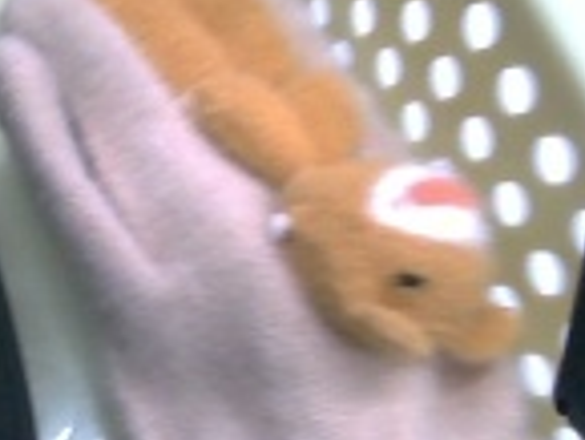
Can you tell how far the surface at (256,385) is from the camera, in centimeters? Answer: 15.5
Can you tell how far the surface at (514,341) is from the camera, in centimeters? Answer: 16.9
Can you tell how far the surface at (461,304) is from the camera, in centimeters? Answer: 15.8
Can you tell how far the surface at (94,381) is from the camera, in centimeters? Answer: 18.9
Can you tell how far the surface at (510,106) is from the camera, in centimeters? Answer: 17.6
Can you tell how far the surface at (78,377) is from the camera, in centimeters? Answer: 18.9
